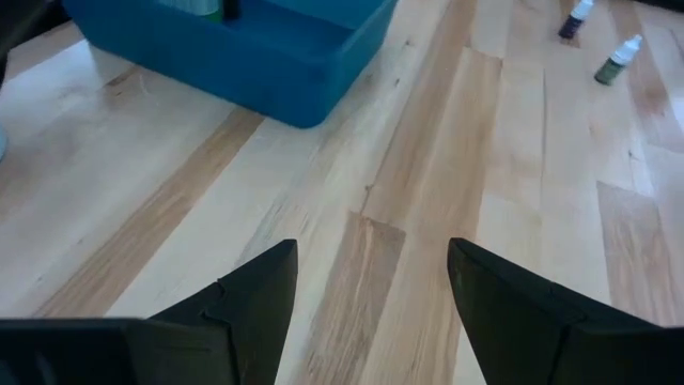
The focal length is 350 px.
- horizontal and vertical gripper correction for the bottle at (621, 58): Right 27.2 cm, then up 6.8 cm
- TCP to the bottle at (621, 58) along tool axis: 28.1 cm
